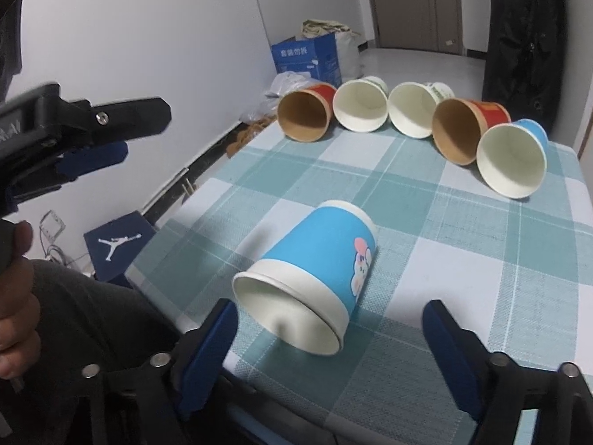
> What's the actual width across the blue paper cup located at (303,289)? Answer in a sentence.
A gripper closing on the blue paper cup located at (303,289) needs an opening of about 2.3 inches.
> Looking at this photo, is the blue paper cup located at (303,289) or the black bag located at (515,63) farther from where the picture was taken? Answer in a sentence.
Given the blue paper cup located at (303,289) and the black bag located at (515,63), the farther one from the lens is the black bag.
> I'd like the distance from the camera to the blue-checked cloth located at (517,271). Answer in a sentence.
In camera coordinates, the blue-checked cloth located at (517,271) has a depth of 6.9 inches.
